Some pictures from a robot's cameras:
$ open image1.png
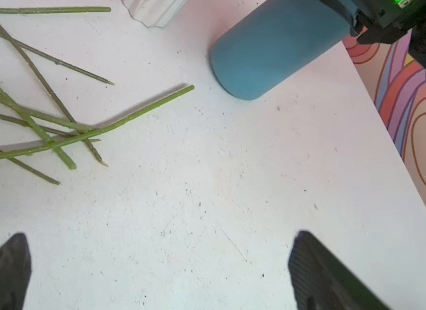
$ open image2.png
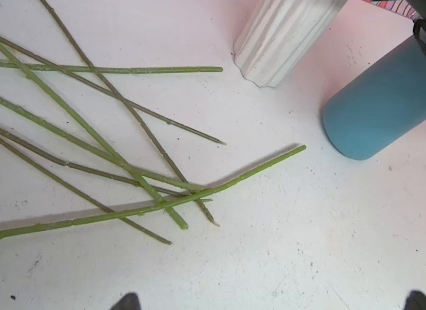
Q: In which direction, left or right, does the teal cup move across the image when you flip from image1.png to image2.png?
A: right
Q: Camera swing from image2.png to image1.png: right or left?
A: right
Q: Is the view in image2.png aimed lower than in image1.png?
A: no
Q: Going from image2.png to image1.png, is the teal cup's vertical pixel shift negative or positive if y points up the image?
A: positive
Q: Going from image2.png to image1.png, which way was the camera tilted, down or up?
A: down
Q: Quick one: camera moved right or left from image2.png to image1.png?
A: right
